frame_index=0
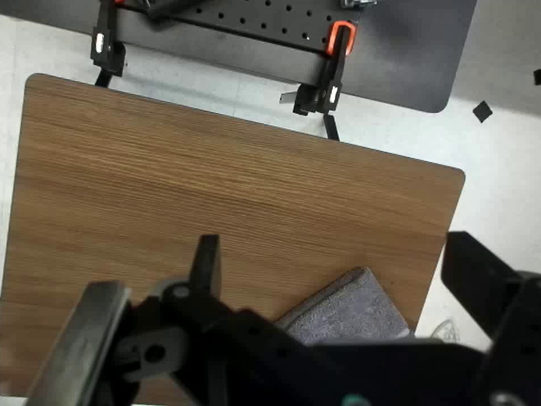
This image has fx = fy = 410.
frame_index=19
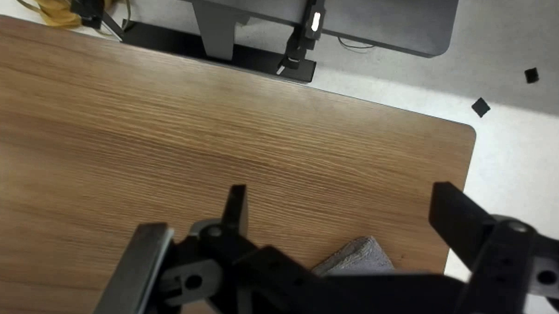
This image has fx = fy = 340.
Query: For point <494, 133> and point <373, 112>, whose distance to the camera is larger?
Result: point <494, 133>
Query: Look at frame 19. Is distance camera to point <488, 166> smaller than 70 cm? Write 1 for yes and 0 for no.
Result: 0
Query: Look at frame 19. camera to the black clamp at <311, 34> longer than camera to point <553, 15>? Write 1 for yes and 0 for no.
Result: 0
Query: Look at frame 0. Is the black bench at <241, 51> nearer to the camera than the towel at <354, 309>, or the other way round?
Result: the black bench
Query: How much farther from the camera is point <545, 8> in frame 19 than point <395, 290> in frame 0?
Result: 55.4 cm
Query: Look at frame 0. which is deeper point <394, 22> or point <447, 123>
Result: point <447, 123>
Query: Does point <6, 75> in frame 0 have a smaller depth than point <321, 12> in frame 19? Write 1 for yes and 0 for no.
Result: 0
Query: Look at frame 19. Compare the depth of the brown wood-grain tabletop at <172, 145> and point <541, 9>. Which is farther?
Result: point <541, 9>
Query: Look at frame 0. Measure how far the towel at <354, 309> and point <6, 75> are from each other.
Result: 105.4 cm
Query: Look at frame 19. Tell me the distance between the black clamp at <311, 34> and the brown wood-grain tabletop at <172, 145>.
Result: 22.3 cm
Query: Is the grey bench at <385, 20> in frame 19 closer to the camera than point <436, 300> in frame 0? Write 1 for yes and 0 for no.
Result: 1
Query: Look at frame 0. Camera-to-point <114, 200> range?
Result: 57.0 cm
